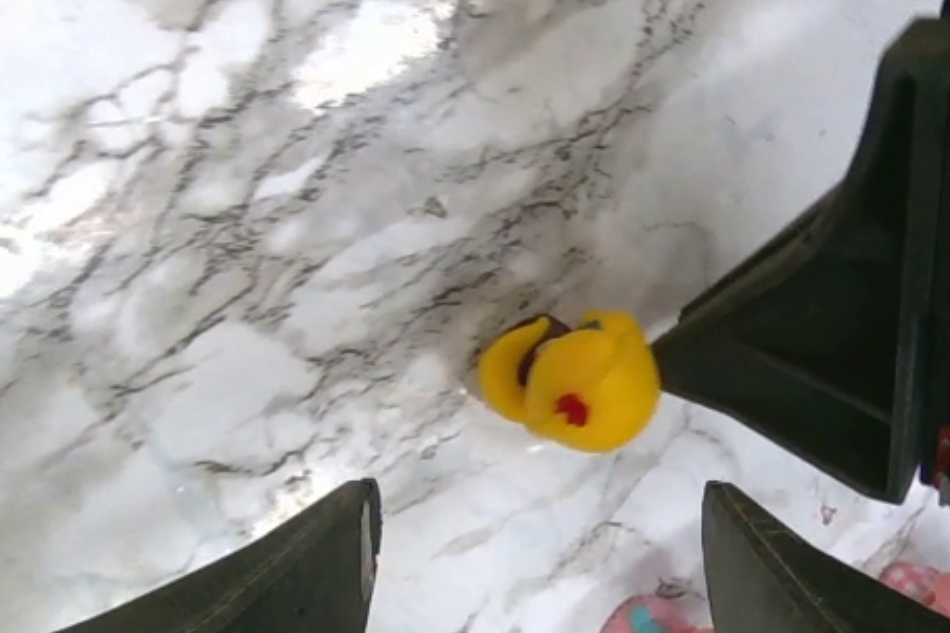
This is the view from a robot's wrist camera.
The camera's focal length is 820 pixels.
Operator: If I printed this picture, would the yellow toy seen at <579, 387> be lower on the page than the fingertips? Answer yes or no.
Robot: no
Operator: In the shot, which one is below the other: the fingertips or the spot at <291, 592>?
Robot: the spot at <291, 592>
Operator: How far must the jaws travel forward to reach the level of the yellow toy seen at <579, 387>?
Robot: 4.7 centimetres
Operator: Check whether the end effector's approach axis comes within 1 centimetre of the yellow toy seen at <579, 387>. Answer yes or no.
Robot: no
